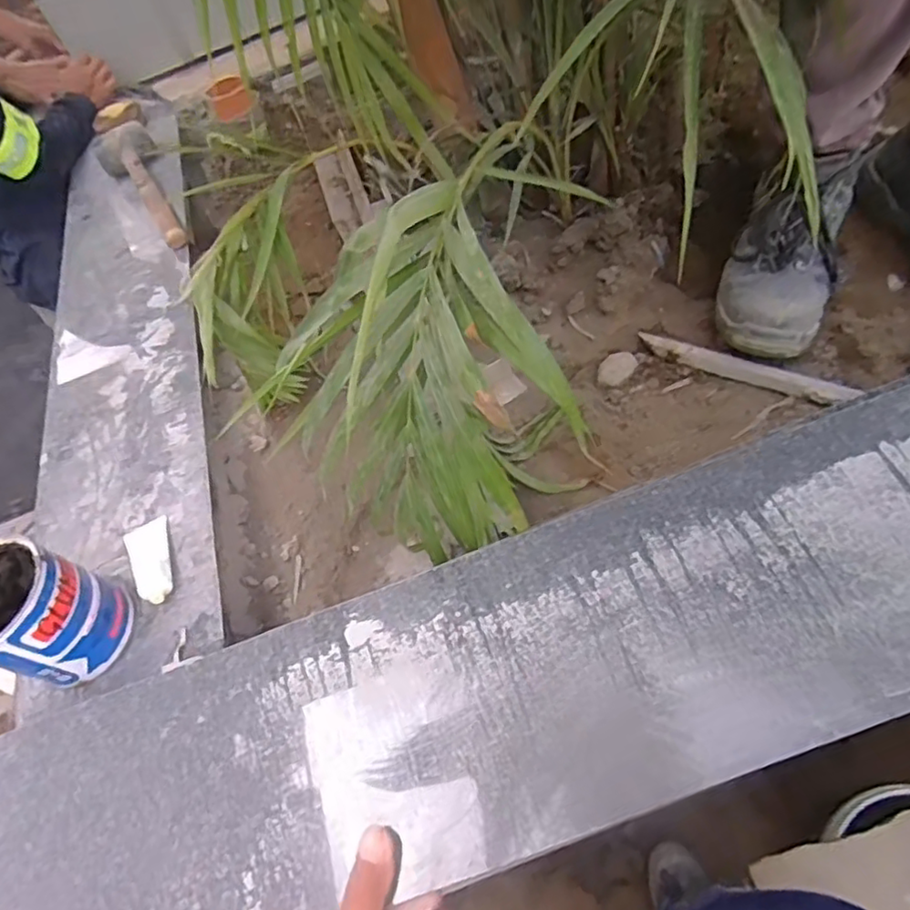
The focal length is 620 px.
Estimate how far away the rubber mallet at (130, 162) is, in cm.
100.1
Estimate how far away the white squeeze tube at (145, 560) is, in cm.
62.7
